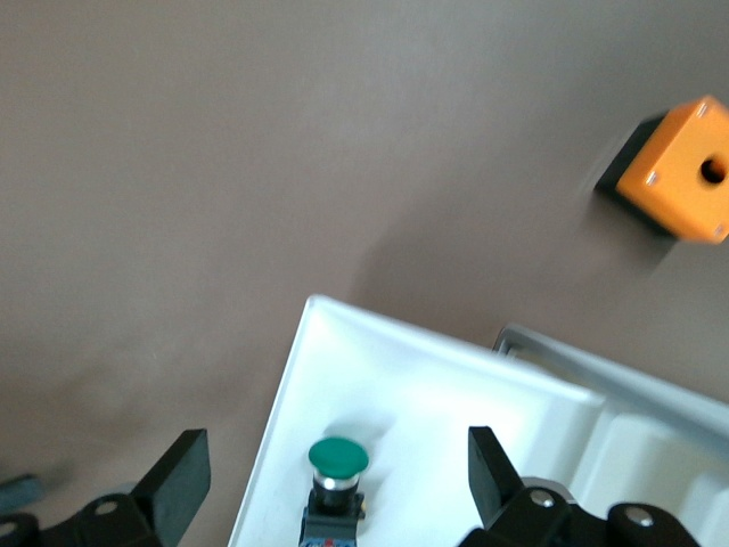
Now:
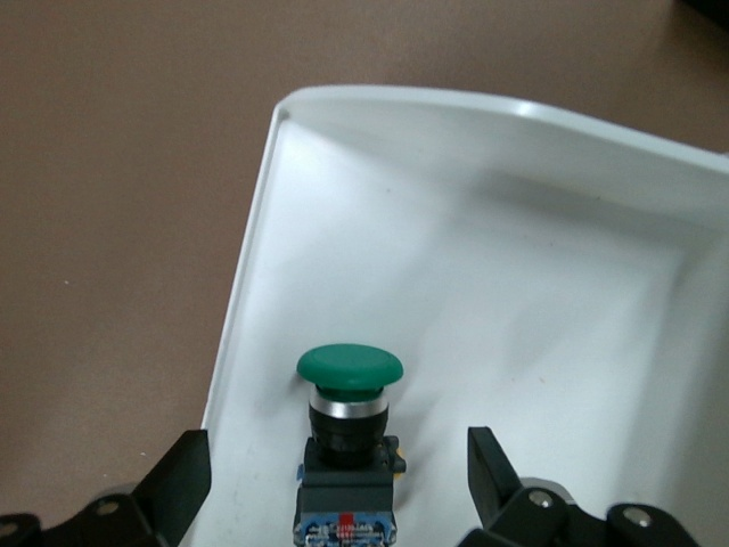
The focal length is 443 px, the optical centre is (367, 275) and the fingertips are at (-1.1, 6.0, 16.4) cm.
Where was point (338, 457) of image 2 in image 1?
[327, 509]
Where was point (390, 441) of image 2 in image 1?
[358, 497]
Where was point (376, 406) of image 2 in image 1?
[351, 481]
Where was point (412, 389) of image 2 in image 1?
[374, 467]
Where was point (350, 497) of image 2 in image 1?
[332, 530]
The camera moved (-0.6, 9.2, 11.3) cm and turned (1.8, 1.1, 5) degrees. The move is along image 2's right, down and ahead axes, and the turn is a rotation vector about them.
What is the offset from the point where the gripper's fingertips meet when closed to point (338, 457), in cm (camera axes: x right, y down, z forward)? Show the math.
Same point in image 1: (327, 509)
Lens distortion: too large to triangulate
Estimated depth ~ 15.6 cm
Right of the camera = (x - centre x) * depth / focal length = (338 - 367) * 15.6 / 443 = -1.0 cm
Down from the camera = (y - centre y) * depth / focal length = (457 - 275) * 15.6 / 443 = 6.4 cm
Offset = (right, down, depth) - fingertips = (-1.0, 6.4, 15.6) - (-1.1, 6.0, 16.4) = (0.1, 0.4, -0.8) cm
Between the fingers? yes
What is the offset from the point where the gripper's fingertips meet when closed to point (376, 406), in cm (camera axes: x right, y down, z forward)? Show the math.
Same point in image 1: (351, 481)
Lens distortion: small
With the camera's turn undone = (351, 481) rotated by (-1.8, -1.1, -5) degrees = (361, 499)
Disparity in y = 499 - 406 = 93 px
Pixels from centre = 499 - 275 = 224 px
Depth = (focal length * move down - pixels from centre * move ahead) / disparity = (443 * 9.2 - 224 * 11.3) / 93 = (4075.6 - 2531.2) / 93 = 1544.4 / 93 = 16.6 cm
Right of the camera = (x - centre x) * depth / focal length = (376 - 367) * 16.6 / 443 = 0.3 cm
Down from the camera = (y - centre y) * depth / focal length = (406 - 275) * 16.6 / 443 = 4.9 cm
Offset = (right, down, depth) - fingertips = (0.3, 4.9, 16.6) - (-1.1, 6.0, 16.4) = (1.4, -1.1, 0.2) cm
Between the fingers? yes
